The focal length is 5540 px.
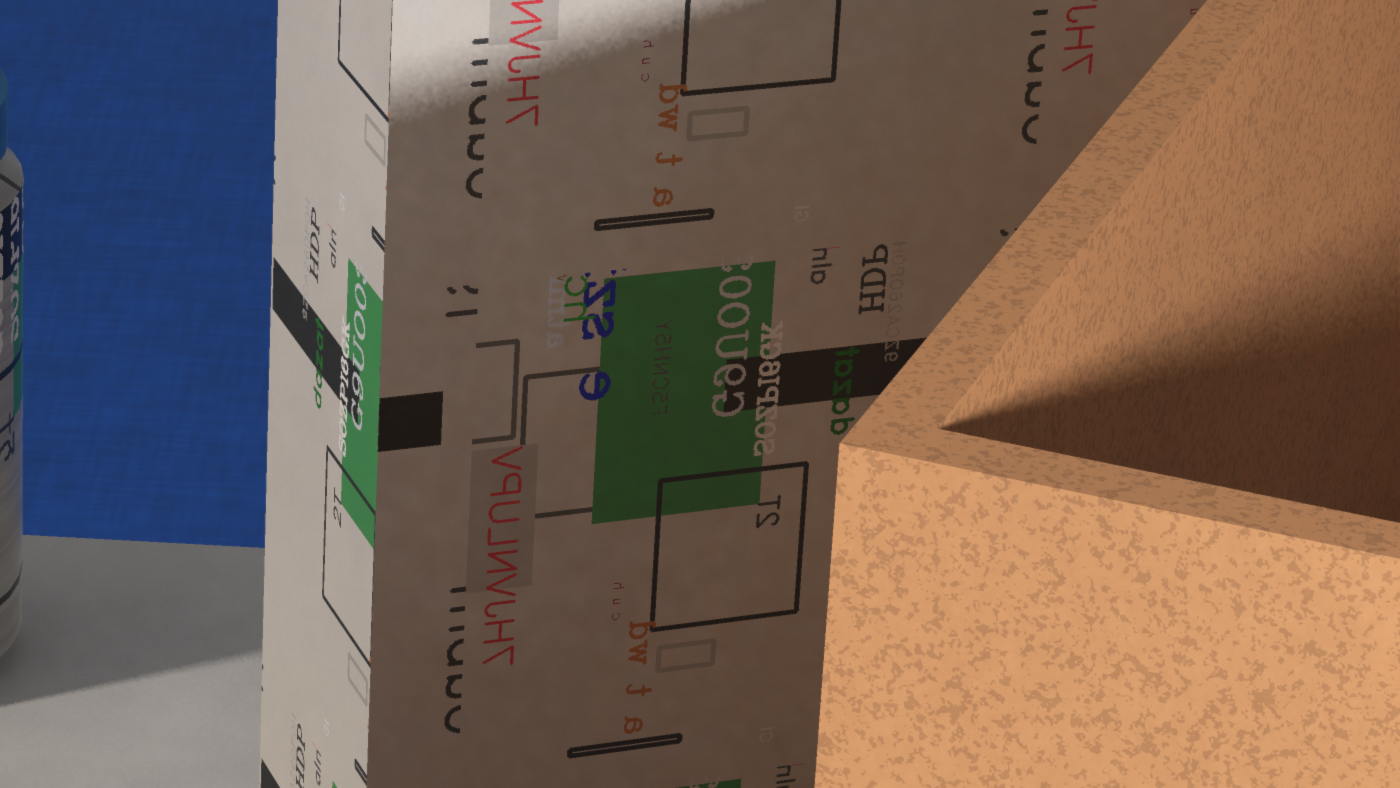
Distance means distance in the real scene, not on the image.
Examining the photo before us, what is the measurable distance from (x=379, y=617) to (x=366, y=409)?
3.5cm

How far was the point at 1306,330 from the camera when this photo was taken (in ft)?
2.902

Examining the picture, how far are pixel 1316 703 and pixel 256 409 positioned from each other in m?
2.099

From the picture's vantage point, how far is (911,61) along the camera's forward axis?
2.927 feet

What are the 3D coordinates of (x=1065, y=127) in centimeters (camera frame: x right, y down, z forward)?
(6.0, -4.4, 90.8)

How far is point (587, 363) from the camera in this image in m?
0.894

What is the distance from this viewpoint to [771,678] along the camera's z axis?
3.060 ft

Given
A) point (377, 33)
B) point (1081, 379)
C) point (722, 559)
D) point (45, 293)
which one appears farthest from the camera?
point (45, 293)

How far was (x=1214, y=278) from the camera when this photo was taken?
2.658 feet

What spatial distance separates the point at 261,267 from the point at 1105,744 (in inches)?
88.29

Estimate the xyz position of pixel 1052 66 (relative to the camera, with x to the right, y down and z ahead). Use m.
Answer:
(0.057, -0.053, 0.902)

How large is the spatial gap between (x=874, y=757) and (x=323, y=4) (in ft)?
0.804

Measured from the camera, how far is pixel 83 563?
3.654ft

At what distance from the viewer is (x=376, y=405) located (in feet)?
2.902

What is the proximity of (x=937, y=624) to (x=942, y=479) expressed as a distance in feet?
0.064

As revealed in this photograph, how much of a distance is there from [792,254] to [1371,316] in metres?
0.106

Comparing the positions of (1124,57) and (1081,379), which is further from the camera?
(1124,57)

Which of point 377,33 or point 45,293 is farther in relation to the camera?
point 45,293

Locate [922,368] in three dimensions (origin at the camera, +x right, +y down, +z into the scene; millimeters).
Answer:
(28, -3, 690)

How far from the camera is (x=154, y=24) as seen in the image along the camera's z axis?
319.9 centimetres

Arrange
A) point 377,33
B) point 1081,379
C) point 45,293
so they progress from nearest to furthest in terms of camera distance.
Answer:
1. point 1081,379
2. point 377,33
3. point 45,293

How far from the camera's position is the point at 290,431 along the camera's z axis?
93.2 cm
